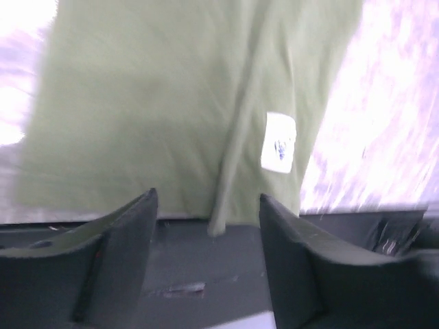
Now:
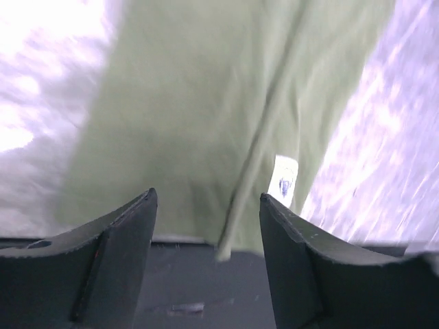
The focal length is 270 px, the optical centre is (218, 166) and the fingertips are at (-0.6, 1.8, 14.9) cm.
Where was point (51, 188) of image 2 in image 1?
[10, 167]
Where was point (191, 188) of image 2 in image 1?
[172, 154]
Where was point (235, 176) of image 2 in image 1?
[221, 139]
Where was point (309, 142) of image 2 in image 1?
[306, 97]
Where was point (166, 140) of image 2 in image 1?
[135, 100]
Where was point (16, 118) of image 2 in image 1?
out of view
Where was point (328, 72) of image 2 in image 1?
[322, 12]
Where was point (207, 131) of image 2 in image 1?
[183, 88]
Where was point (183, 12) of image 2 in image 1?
out of view
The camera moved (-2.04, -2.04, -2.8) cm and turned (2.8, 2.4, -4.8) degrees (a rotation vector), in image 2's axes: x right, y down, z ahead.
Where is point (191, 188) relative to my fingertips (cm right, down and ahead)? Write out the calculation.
Same point in image 1: (172, 154)
Lens distortion: small
Corrected for the turn = (172, 154) rotated by (-2.8, -2.4, 4.8) degrees = (161, 163)
Parallax in x = 161 - 191 = -30 px
Pixels from centre = 161 - 218 = -57 px
Depth = (focal length * move right - pixels from centre * move ahead) / parallax = (270 * (-2.04) - (-57) * (-2.8)) / (-30) = (-550.8 - 159.6) / (-30) = -710.4 / (-30) = 23.7 cm
Right of the camera = (x - centre x) * depth / focal length = (191 - 218) * 23.7 / 270 = -2.4 cm
Down from the camera = (y - centre y) * depth / focal length = (188 - 166) * 23.7 / 270 = 1.9 cm
From the fingertips = (right, down, depth) - fingertips = (-2.4, 1.9, 23.7) - (-0.6, 1.8, 14.9) = (-1.8, 0.1, 8.8) cm
If I closed now, would that point be between the fingertips? no
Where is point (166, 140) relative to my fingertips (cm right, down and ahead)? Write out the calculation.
Same point in image 1: (135, 100)
Lens distortion: small
Corrected for the turn = (135, 100) rotated by (-2.8, -2.4, 4.8) degrees = (129, 106)
Parallax in x = 129 - 166 = -37 px
Pixels from centre = 129 - 218 = -89 px
Depth = (focal length * move right - pixels from centre * move ahead) / parallax = (270 * (-2.04) - (-89) * (-2.8)) / (-37) = (-550.8 - 249.2) / (-37) = -800 / (-37) = 21.6 cm
Right of the camera = (x - centre x) * depth / focal length = (166 - 218) * 21.6 / 270 = -4.2 cm
Down from the camera = (y - centre y) * depth / focal length = (140 - 166) * 21.6 / 270 = -2.1 cm
From the fingertips = (right, down, depth) - fingertips = (-4.2, -2.1, 21.6) - (-0.6, 1.8, 14.9) = (-3.6, -3.9, 6.7) cm
If I closed now, would that point be between the fingertips? no
